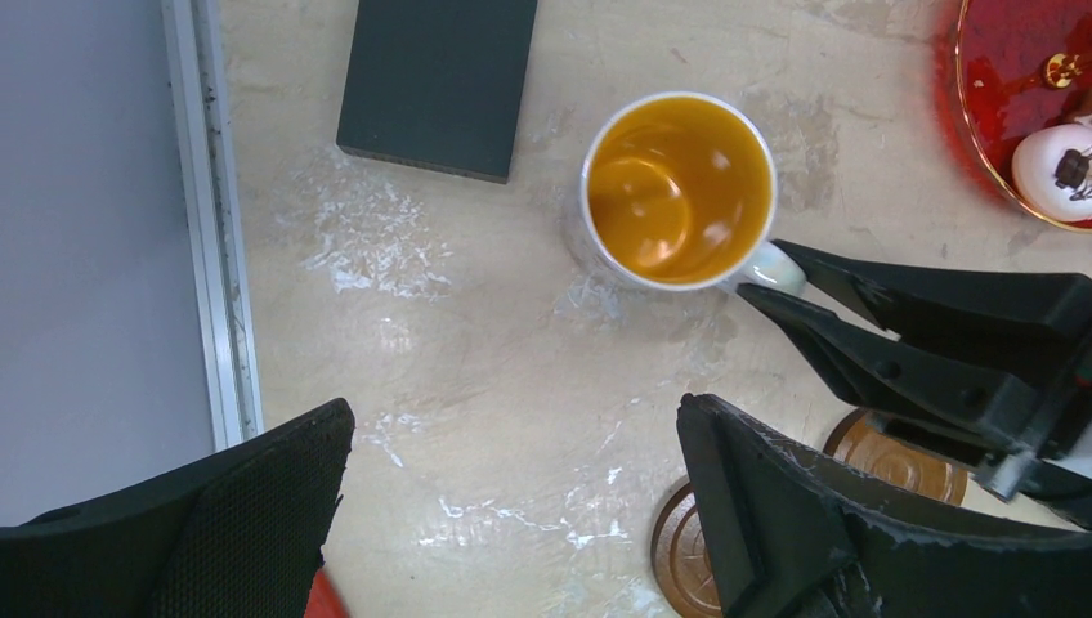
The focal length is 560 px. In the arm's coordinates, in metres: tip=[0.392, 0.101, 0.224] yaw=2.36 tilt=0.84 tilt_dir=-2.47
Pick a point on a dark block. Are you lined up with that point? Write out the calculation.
Dark block: at (438, 58)
Where the gripper would land if lowered vertically: (500, 354)
Offset right in the picture ≈ -0.037 m
Offset up in the picture ≈ 0.173 m
Picture right, in the arm's axes = (cos(yaw), sin(yaw)) = (cos(2.36), sin(2.36)) = (-0.710, 0.704)
Picture up, in the arm's axes = (-sin(yaw), cos(yaw)) = (-0.704, -0.710)
Move = offset right × picture right + offset up × picture up = -0.037 × (-0.710, 0.704) + 0.173 × (-0.704, -0.710) = (-0.096, -0.149) m
New position = tip + move = (0.392, 0.101) + (-0.096, -0.149) = (0.296, -0.048) m
Distance to move = √((-0.096)² + (-0.149)²) = 0.177 m
Lined up (within 0.02 m)? 0.177 ≥ 0.02, so no
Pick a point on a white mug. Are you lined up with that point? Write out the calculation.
White mug: at (668, 219)
Where the gripper would land if lowered vertically: (500, 354)
Offset right in the picture ≈ 0.096 m
Offset up in the picture ≈ 0.082 m
Picture right, in the arm's axes = (cos(yaw), sin(yaw)) = (cos(2.36), sin(2.36)) = (-0.710, 0.704)
Picture up, in the arm's axes = (-sin(yaw), cos(yaw)) = (-0.704, -0.710)
Move = offset right × picture right + offset up × picture up = 0.096 × (-0.710, 0.704) + 0.082 × (-0.704, -0.710) = (-0.126, 0.009) m
New position = tip + move = (0.392, 0.101) + (-0.126, 0.009) = (0.266, 0.110) m
Distance to move = √((-0.126)² + 0.009²) = 0.126 m
Lined up (within 0.02 m)? 0.126 ≥ 0.02, so no
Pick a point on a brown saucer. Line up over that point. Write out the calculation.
Brown saucer: at (858, 444)
Where the gripper would land if lowered vertically: (500, 354)
Offset right in the picture ≈ 0.252 m
Offset up in the picture ≈ -0.065 m
Picture right, in the arm's axes = (cos(yaw), sin(yaw)) = (cos(2.36), sin(2.36)) = (-0.710, 0.704)
Picture up, in the arm's axes = (-sin(yaw), cos(yaw)) = (-0.704, -0.710)
Move = offset right × picture right + offset up × picture up = 0.252 × (-0.710, 0.704) + (-0.065) × (-0.704, -0.710) = (-0.133, 0.224) m
New position = tip + move = (0.392, 0.101) + (-0.133, 0.224) = (0.259, 0.325) m
Distance to move = √((-0.133)² + 0.224²) = 0.261 m
Lined up already (within 0.02 m)? 0.261 ≥ 0.02, so no
